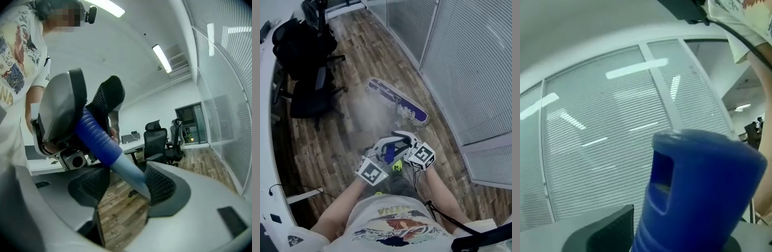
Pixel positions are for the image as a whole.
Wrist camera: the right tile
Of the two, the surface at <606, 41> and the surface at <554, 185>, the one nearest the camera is the surface at <554, 185>.
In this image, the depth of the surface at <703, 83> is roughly 1.136 m.
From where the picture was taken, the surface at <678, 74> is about 1.181 m away.
